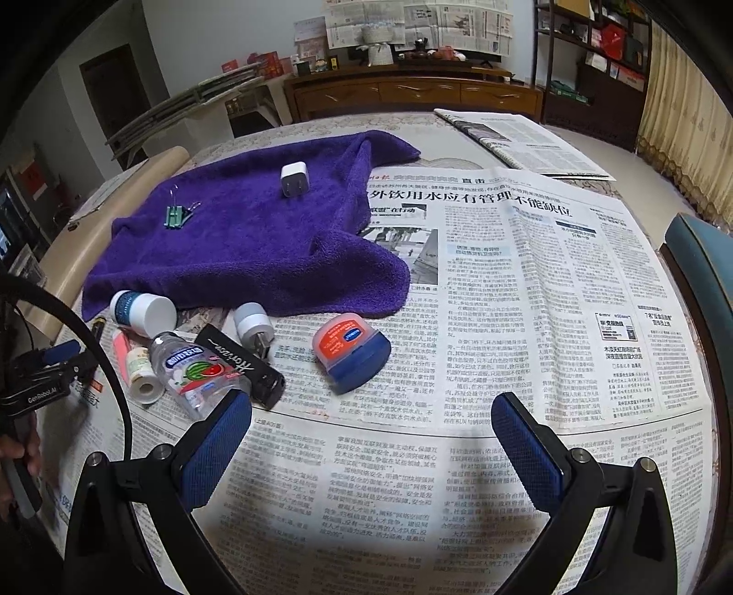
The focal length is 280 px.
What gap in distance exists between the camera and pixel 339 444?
134mm

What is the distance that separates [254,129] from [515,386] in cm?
235.0

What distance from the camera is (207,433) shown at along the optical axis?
74 millimetres

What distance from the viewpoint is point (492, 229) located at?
21.2 centimetres

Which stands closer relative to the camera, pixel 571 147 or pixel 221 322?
pixel 221 322

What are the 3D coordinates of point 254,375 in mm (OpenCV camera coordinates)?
(-67, 36, 149)

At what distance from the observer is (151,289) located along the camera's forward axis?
183 millimetres

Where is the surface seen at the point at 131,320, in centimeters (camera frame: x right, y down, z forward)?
(-19.0, 0.6, 16.4)

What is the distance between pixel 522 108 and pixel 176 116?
2.117 metres

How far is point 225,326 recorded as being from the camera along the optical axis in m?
0.185

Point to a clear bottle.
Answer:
(197, 370)

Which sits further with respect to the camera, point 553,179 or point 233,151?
point 233,151

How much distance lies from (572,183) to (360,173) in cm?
25.8

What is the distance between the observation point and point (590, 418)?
0.119 metres

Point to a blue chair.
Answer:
[700,274]

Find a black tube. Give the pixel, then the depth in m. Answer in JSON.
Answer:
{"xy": [242, 362], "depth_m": 0.155}

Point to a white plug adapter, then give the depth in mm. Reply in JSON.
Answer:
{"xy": [294, 179], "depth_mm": 250}

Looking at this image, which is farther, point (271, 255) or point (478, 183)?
point (478, 183)

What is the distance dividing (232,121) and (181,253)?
7.010 feet

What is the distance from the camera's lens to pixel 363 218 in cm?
22.1

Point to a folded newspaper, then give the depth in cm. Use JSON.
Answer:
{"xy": [522, 142], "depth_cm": 31.8}

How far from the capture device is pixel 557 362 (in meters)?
0.142
